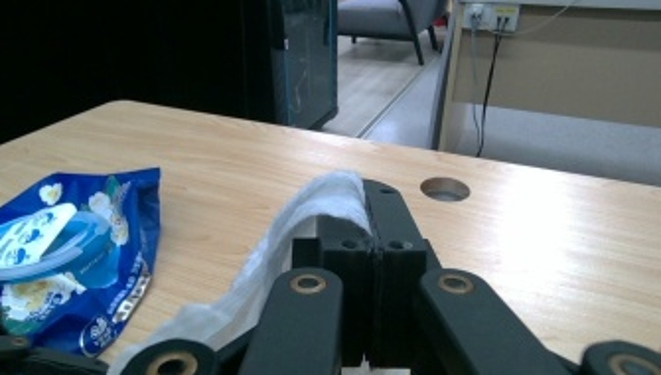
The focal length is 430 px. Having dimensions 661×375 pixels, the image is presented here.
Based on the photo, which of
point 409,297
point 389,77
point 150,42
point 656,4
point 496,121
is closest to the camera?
point 409,297

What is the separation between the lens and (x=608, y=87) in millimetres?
1367

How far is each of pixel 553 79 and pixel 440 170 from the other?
3.835ft

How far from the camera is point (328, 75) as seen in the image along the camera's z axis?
2055 millimetres

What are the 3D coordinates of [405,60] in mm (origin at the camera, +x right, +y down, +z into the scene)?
(575, -982, 3323)

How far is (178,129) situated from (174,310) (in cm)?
34.7

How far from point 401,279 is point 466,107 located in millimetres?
1714

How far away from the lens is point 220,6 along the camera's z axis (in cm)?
138.4

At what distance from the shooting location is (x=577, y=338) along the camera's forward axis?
10.98 inches

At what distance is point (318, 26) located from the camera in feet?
6.102

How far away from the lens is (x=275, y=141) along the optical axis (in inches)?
21.66

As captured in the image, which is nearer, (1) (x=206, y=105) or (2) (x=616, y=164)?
(1) (x=206, y=105)

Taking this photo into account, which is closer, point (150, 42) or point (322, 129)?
point (150, 42)

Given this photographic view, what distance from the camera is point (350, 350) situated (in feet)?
0.266

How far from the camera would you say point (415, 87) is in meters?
2.717

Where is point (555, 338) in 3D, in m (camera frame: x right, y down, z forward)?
(0.145, 0.098, 0.279)

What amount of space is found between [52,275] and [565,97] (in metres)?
1.539

